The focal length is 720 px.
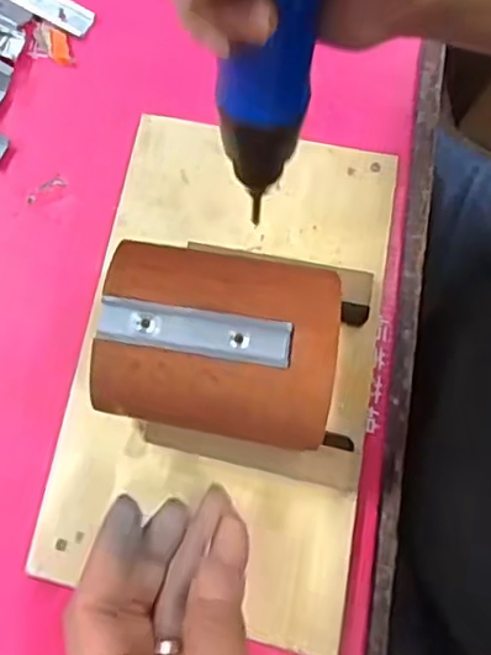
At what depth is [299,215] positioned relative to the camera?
0.388 metres

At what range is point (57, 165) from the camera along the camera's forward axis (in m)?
0.395

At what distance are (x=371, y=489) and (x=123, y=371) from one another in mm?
145

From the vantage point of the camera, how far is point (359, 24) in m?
0.260

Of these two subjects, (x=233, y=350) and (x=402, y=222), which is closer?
(x=233, y=350)

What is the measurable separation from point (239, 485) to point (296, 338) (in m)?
0.101

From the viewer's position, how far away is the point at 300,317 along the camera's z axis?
299 mm

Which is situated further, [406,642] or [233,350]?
[406,642]

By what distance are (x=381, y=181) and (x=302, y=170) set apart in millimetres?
43

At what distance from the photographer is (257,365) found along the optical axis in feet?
0.970

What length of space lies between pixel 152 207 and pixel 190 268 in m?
0.092

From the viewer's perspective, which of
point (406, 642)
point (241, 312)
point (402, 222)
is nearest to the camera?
point (241, 312)

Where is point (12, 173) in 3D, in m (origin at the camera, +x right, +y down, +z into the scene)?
(-0.134, -0.089, 0.392)

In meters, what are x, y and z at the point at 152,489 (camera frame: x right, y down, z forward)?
(-0.047, 0.075, 0.364)

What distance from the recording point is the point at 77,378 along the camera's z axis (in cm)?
37.7

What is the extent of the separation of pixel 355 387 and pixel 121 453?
0.400ft

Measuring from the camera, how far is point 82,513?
36.2cm

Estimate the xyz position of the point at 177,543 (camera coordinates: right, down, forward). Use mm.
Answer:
(-31, 89, 326)

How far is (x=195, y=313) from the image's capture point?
11.72 inches

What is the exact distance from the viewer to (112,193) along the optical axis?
39.2 cm

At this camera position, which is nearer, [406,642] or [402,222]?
[402,222]

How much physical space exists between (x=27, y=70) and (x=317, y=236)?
7.86 inches

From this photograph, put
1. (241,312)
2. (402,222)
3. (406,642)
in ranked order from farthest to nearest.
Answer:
1. (406,642)
2. (402,222)
3. (241,312)
